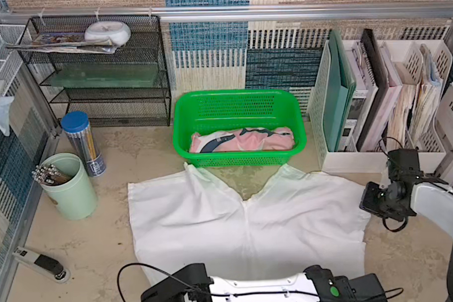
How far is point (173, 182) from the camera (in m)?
1.074
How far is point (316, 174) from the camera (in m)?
1.071
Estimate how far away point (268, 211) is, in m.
1.011
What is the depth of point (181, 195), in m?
1.044
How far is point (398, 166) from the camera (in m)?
0.794
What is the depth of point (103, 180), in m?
1.100
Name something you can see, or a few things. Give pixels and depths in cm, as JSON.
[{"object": "pink shark print shorts", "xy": [250, 138], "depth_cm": 106.8}, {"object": "green plastic basket", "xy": [247, 127], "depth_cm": 110.1}, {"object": "green folder", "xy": [339, 95], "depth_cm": 88.4}]
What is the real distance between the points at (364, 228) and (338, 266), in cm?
11.9
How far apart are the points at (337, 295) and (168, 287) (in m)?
0.261
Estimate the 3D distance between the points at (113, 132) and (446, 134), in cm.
98.0
